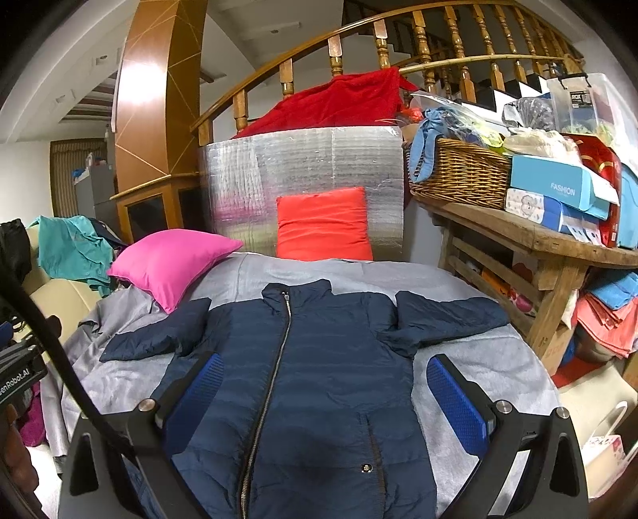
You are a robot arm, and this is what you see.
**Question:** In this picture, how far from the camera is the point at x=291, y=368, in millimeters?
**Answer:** 412

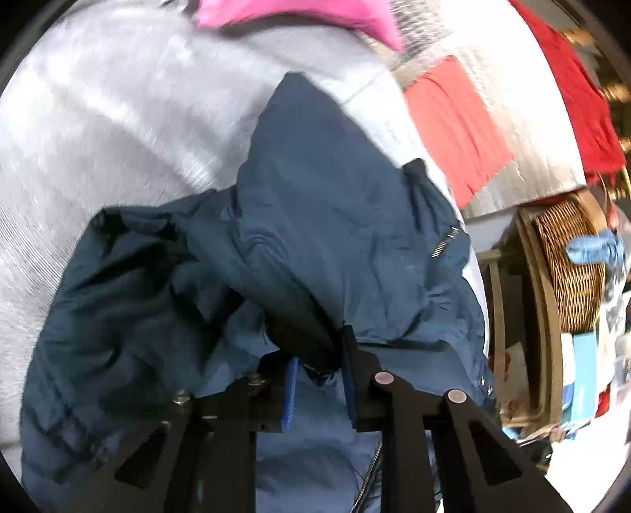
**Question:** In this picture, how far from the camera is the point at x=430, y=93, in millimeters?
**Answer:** 478

